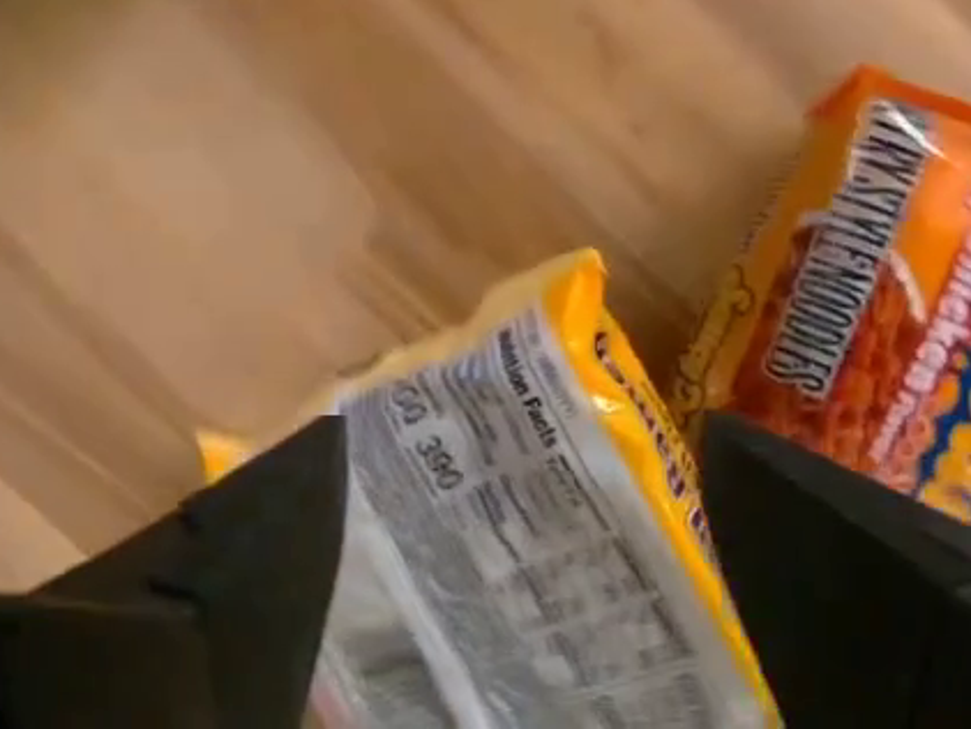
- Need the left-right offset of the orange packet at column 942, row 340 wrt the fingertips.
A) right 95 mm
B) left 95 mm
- A) right 95 mm
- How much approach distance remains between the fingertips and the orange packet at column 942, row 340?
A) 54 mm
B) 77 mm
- A) 54 mm
